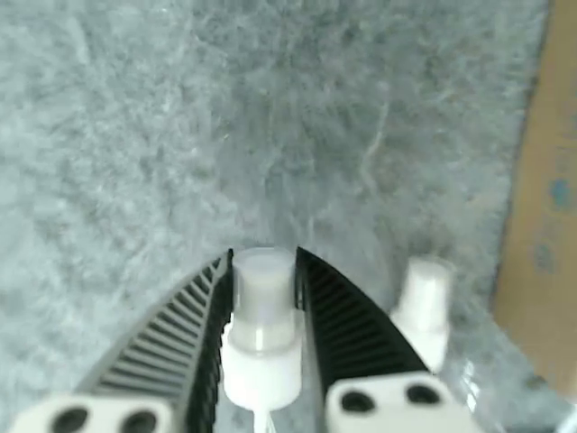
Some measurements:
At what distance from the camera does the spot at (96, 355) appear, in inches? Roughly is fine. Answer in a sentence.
The depth of the spot at (96, 355) is 7 in.
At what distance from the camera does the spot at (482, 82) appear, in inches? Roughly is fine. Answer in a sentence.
The depth of the spot at (482, 82) is 5 in.
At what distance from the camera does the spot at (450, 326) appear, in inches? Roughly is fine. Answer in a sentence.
The depth of the spot at (450, 326) is 6 in.
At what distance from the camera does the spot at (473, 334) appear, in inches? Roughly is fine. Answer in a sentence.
The depth of the spot at (473, 334) is 6 in.
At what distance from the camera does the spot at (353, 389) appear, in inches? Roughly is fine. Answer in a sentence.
The depth of the spot at (353, 389) is 3 in.
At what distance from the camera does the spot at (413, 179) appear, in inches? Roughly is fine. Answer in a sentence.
The depth of the spot at (413, 179) is 6 in.
